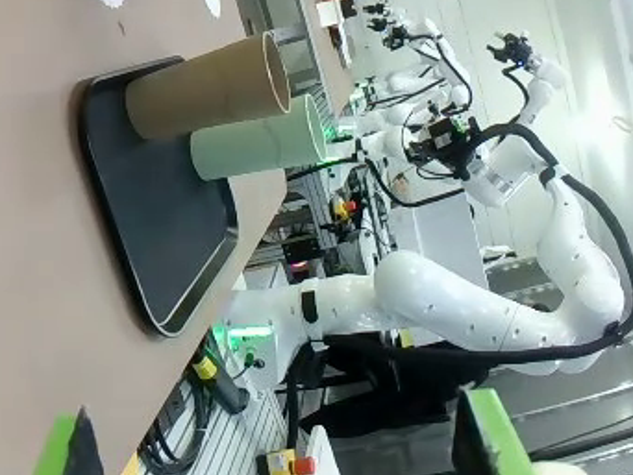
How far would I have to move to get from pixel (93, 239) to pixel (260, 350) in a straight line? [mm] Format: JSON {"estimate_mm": 668}
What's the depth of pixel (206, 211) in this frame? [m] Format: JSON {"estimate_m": 0.828}
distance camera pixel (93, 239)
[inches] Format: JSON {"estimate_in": 21.9}
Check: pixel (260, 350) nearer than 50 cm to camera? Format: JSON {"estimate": false}
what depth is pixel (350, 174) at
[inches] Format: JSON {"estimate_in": 116.1}
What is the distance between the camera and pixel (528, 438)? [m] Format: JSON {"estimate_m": 3.935}
